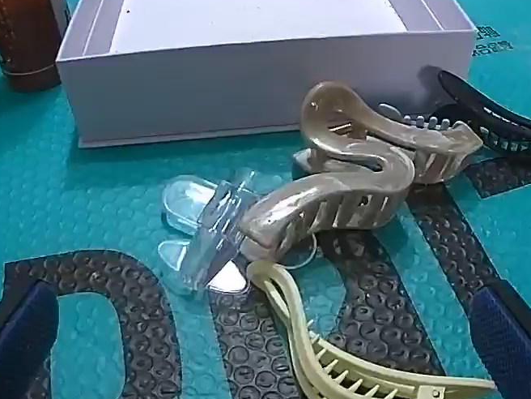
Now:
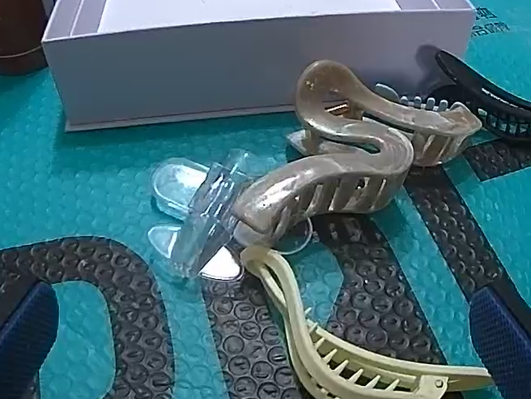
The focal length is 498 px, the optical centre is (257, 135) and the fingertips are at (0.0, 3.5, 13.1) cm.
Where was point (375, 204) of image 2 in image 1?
[378, 221]
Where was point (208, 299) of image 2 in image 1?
[215, 311]
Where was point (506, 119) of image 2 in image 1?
[507, 137]
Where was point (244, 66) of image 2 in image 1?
[252, 88]
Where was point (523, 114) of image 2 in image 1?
[524, 132]
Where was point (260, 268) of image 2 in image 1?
[265, 281]
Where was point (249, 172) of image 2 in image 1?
[256, 189]
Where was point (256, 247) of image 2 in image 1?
[261, 262]
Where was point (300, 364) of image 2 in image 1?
[302, 374]
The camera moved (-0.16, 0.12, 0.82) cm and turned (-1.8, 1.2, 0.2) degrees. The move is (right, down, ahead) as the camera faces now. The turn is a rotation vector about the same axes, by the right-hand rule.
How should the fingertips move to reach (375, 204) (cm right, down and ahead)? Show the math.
In image 1: (378, 221)
Lens distortion: small
Without the rotation = (378, 221) rotated by (1.8, -1.2, -0.2) degrees = (367, 204)
Shift in x = 367 - 375 = -8 px, too small to triangulate
Estimated depth ≈ 21.1 cm
Right of the camera ≈ 5.2 cm
Down from the camera ≈ 3.0 cm
From the fingertips = (right, down, depth) - fingertips = (5.2, 3.0, 21.1) - (0.0, 3.5, 13.1) = (5.2, -0.5, 8.0) cm
Between the fingers? no
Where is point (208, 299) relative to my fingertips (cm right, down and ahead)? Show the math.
In image 1: (215, 311)
Lens distortion: small
Without the rotation = (215, 311) rotated by (1.8, -1.2, -0.2) degrees = (206, 294)
Shift in y = 294 - 299 = -5 px, too small to triangulate
Estimated depth ≈ 19.1 cm
Right of the camera ≈ -2.0 cm
Down from the camera ≈ 6.6 cm
From the fingertips = (right, down, depth) - fingertips = (-2.0, 6.6, 19.1) - (0.0, 3.5, 13.1) = (-2.0, 3.1, 6.0) cm
Between the fingers? no
